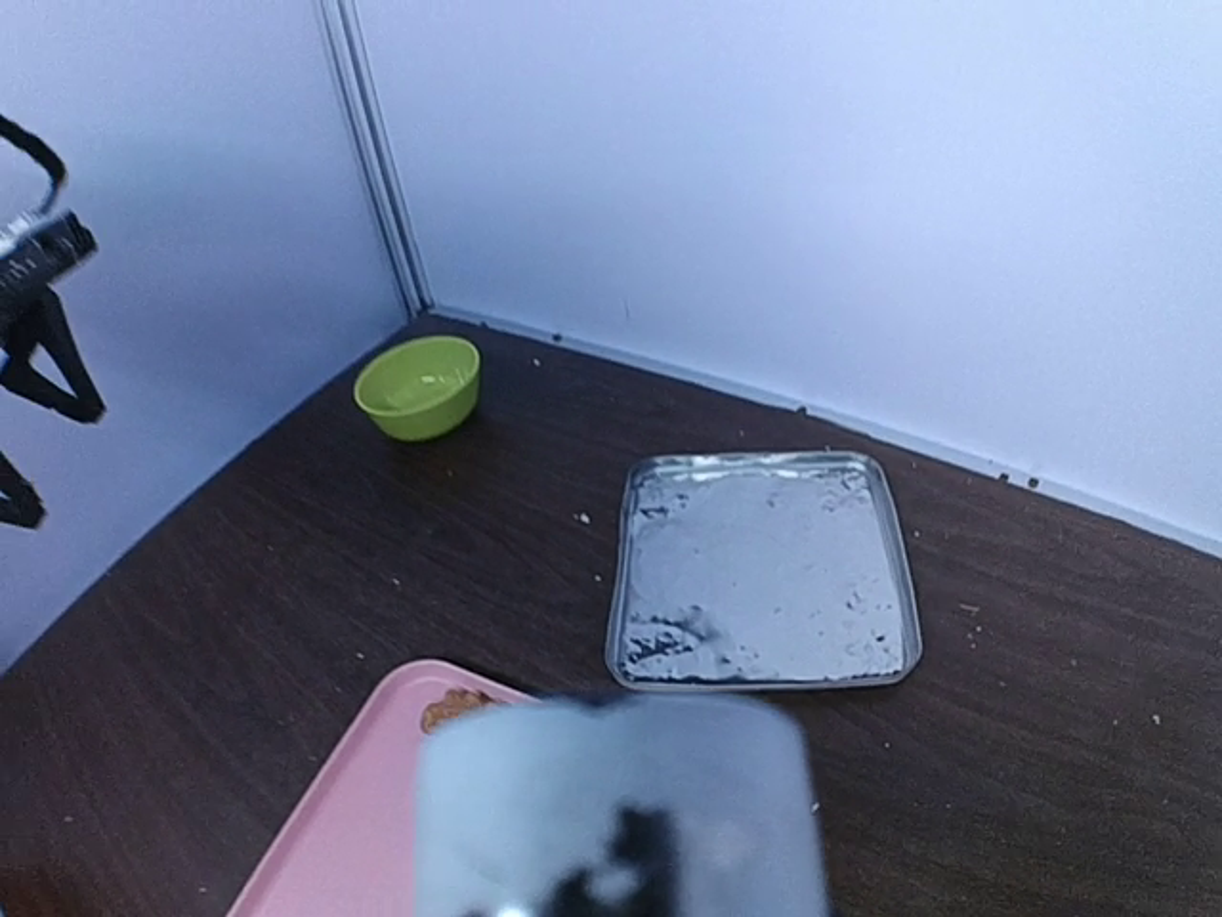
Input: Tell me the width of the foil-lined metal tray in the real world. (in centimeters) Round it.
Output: 19cm
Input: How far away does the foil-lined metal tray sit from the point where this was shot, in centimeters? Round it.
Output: 40cm
